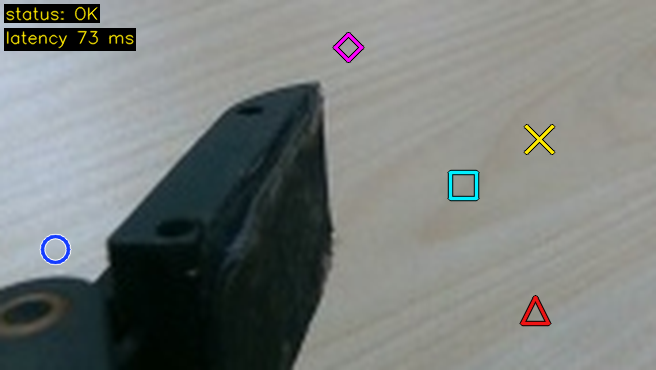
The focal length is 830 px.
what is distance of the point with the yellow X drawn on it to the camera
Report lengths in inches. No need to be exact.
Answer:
Around 8 in
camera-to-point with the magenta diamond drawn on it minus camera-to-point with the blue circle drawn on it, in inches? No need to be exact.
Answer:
Around 2 in
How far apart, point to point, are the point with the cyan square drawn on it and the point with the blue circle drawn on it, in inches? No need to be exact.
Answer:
Around 3 in
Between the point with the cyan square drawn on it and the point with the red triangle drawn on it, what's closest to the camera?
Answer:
The point with the red triangle drawn on it
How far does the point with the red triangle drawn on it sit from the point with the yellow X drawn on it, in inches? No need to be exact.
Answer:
Around 2 in
